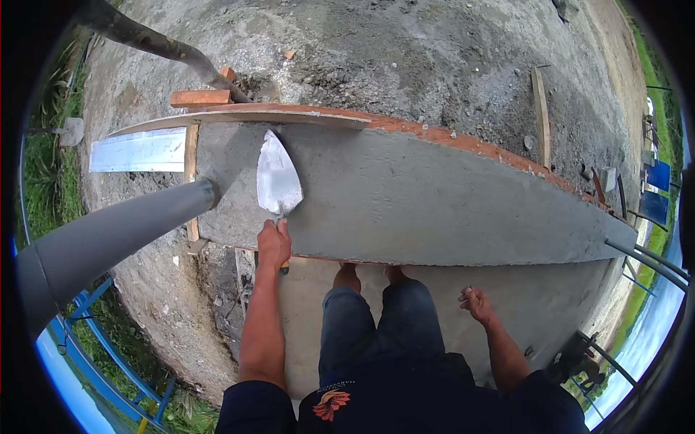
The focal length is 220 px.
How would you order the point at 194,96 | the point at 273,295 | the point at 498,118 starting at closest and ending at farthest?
the point at 273,295, the point at 194,96, the point at 498,118

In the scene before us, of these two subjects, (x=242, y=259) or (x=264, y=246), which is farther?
(x=242, y=259)

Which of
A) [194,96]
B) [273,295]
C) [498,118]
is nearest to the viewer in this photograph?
[273,295]

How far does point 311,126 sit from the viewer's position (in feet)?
1.72

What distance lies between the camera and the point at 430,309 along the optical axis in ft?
2.06

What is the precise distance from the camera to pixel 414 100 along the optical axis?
30.89 inches

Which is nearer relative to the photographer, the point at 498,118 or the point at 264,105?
the point at 264,105

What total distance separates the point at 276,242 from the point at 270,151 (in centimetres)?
22.8

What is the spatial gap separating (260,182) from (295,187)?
0.303 ft

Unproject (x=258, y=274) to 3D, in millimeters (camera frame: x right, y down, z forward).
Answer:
(-183, 108, 390)

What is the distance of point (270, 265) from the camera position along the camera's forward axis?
0.40 m

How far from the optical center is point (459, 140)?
0.61 meters

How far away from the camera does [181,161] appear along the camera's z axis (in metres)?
0.56

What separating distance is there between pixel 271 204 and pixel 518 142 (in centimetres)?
118.7

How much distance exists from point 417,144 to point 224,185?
0.54 meters

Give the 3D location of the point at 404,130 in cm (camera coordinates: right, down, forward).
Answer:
(14.2, -24.6, 58.6)

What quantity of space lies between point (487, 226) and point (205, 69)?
3.173 feet

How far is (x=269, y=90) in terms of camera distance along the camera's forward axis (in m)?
0.74

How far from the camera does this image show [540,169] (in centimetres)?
66.3

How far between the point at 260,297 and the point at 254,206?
0.29 meters

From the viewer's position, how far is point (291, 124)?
0.51 m

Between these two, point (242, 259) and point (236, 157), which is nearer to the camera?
point (236, 157)

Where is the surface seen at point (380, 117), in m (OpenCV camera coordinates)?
(0.074, -0.281, 0.577)
